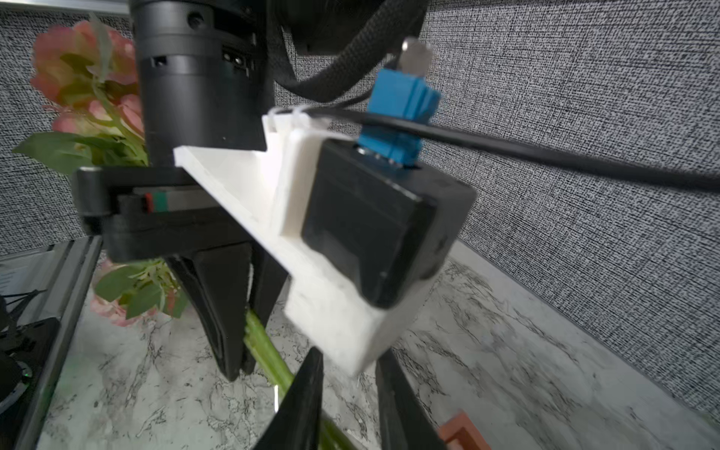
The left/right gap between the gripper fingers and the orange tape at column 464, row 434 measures 114 mm right.
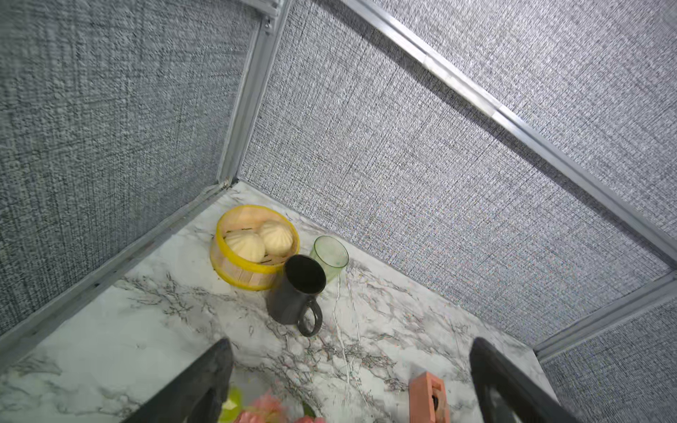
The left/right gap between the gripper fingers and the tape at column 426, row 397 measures 143 mm right.
